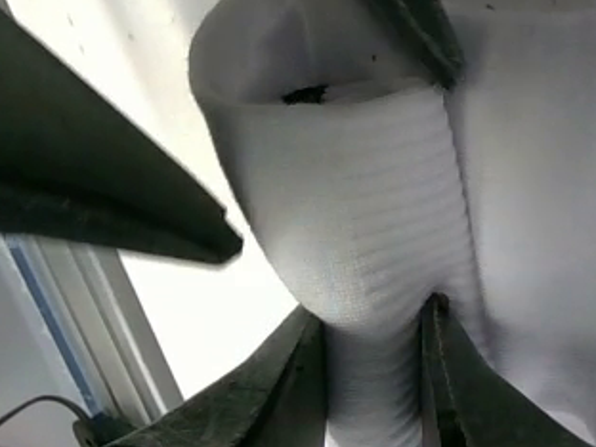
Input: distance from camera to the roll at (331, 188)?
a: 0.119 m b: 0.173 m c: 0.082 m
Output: a: 0.119 m
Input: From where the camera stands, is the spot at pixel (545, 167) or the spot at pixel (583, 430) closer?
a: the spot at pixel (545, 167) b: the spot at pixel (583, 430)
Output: a: the spot at pixel (545, 167)
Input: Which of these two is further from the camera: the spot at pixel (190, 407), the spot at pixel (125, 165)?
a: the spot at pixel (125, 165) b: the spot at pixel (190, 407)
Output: a: the spot at pixel (125, 165)
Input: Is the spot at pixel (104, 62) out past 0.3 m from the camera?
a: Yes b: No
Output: b: No
